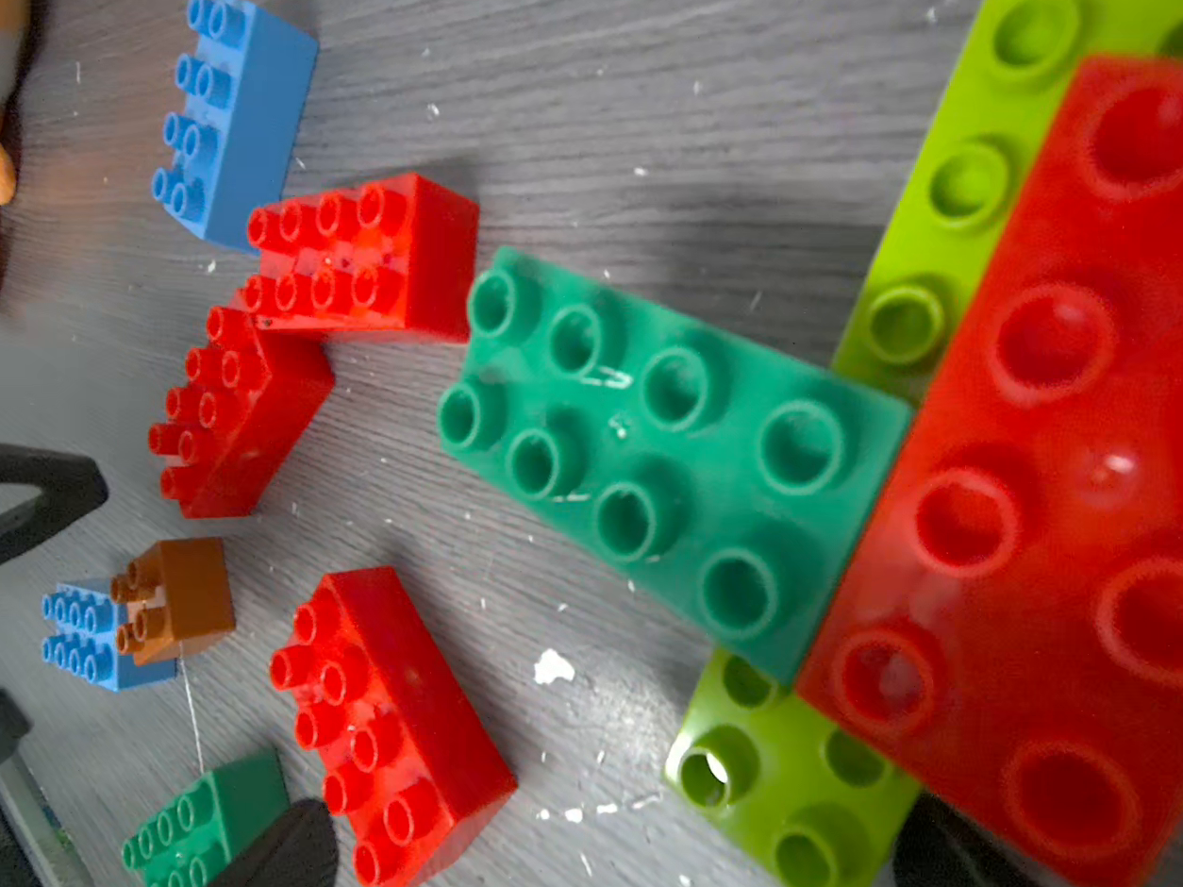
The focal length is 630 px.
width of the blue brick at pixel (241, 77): 3.7 cm
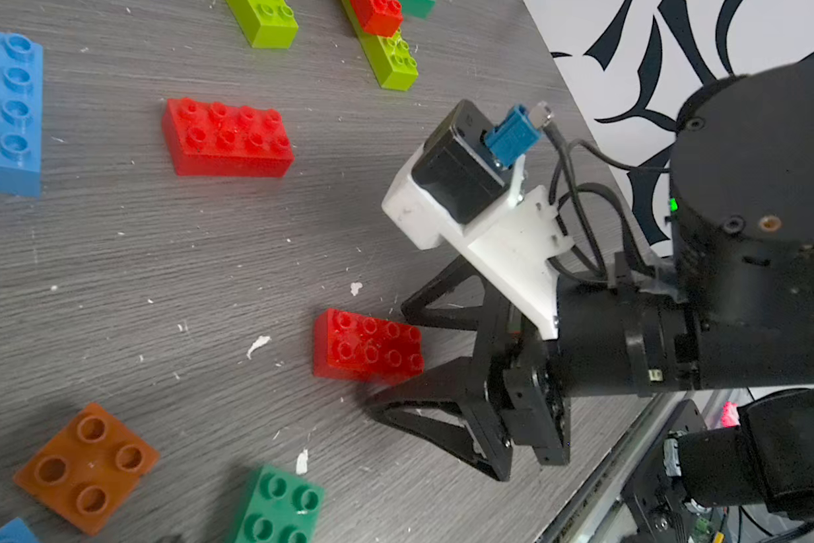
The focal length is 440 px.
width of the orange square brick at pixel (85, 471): 3.2 cm
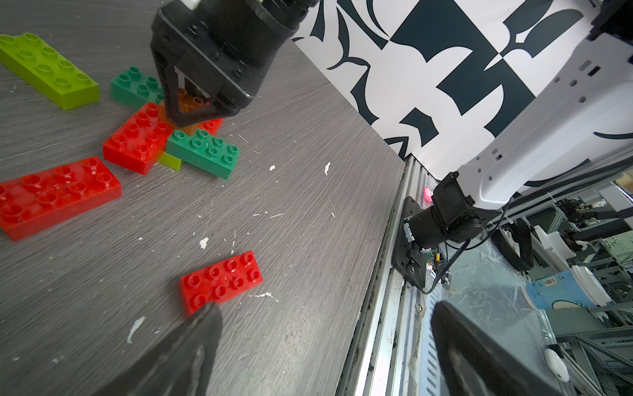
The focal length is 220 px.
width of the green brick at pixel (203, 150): 3.5 cm
